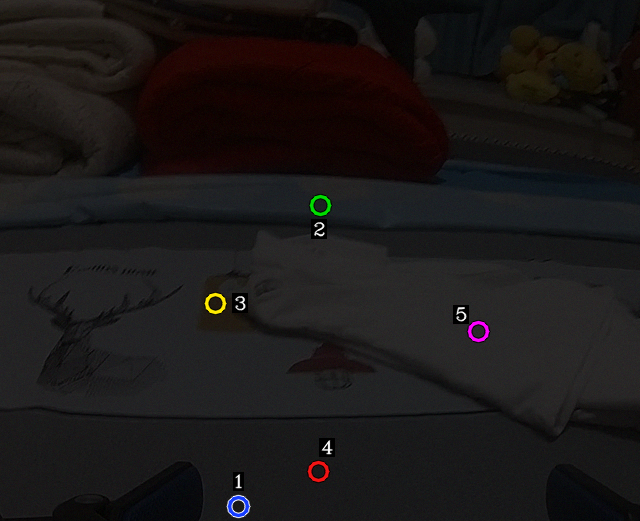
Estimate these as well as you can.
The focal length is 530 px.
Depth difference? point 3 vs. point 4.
20.7 cm
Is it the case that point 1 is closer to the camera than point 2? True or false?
True
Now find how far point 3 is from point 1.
27.7 cm
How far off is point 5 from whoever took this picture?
53.5 cm
